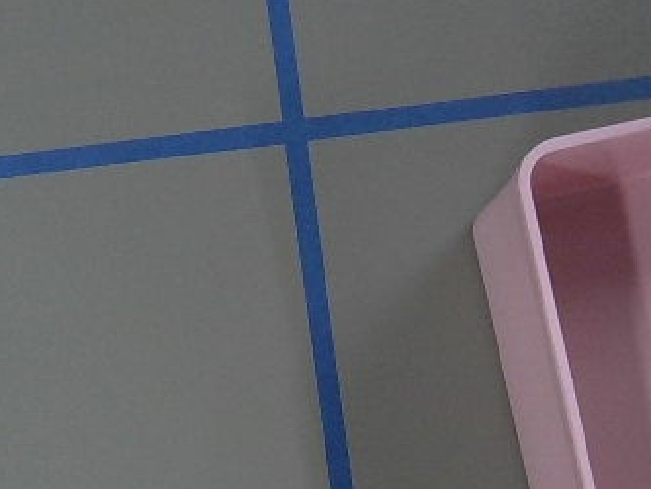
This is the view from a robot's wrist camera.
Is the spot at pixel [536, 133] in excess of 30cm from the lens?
Yep.
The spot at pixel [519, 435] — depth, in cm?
I'd estimate 41cm.
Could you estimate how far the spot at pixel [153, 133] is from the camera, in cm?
It's 41cm away.
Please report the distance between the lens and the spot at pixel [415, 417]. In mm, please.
It's about 410mm away.
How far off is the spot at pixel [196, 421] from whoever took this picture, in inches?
Approximately 16in.
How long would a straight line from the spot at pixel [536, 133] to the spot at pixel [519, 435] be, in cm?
Approximately 14cm.
